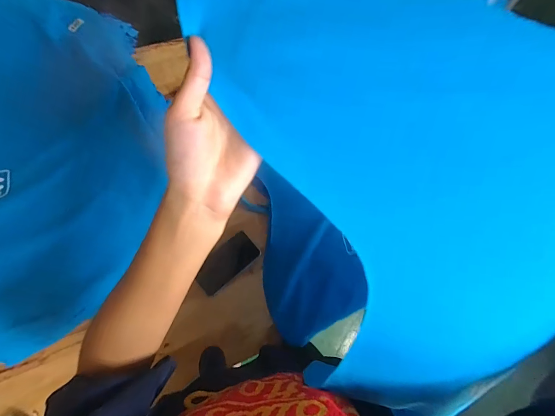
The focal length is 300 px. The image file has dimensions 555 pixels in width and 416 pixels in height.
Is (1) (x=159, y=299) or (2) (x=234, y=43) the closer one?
(2) (x=234, y=43)

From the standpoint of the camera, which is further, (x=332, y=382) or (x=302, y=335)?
(x=302, y=335)

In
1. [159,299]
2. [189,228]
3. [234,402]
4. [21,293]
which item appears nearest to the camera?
[189,228]

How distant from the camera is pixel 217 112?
0.754 feet

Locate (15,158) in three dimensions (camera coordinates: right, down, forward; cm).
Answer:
(-40.3, -7.7, 46.2)

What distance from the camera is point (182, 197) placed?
0.231m

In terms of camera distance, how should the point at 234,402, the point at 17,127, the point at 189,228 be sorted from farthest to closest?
the point at 17,127, the point at 234,402, the point at 189,228

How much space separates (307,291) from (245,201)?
23.5 cm

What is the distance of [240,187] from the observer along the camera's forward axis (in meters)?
0.240

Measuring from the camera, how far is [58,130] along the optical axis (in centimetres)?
46.7

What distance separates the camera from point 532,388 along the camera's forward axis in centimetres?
33.1

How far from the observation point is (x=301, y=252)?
0.643 metres

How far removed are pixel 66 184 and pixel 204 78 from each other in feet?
1.195

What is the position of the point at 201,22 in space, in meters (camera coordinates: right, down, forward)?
(-0.052, -0.127, 0.207)

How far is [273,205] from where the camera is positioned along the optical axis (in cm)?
66.2

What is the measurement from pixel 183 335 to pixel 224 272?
14.4 centimetres

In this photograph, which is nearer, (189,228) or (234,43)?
(234,43)

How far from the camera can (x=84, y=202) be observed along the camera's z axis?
17.76 inches

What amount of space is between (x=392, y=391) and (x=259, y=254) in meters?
0.370

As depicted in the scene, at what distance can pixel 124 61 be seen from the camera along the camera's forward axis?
0.528 meters

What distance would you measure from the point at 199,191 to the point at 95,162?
0.326 meters

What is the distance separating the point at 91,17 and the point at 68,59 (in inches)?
4.43

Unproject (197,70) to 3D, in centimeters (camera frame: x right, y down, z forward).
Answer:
(-5.5, -9.4, 20.7)
